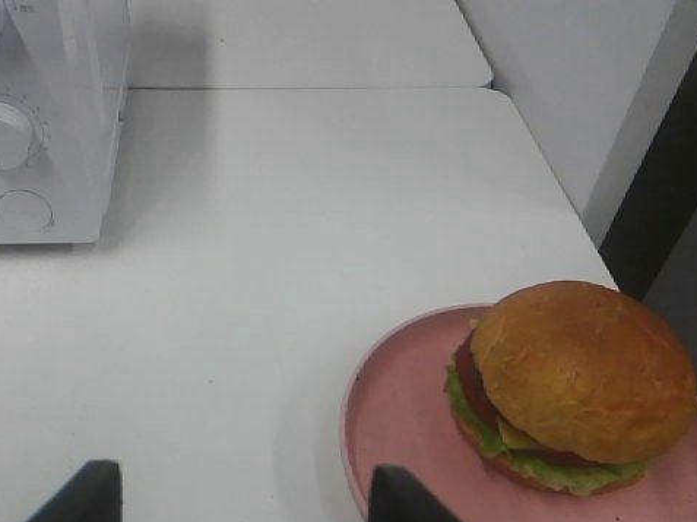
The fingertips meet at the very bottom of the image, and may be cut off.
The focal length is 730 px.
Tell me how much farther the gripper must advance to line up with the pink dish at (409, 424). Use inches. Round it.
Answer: 10 in
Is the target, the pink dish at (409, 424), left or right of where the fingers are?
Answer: right
